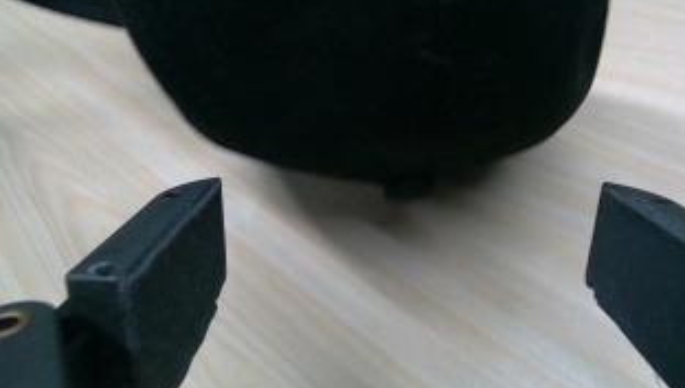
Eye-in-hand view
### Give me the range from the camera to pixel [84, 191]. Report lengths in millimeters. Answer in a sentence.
The z-distance from the camera to pixel [84, 191] is 246 millimetres.

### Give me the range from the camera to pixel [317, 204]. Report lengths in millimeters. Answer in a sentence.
The z-distance from the camera to pixel [317, 204] is 219 millimetres.

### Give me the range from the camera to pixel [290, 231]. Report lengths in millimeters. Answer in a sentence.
The z-distance from the camera to pixel [290, 231] is 209 millimetres.

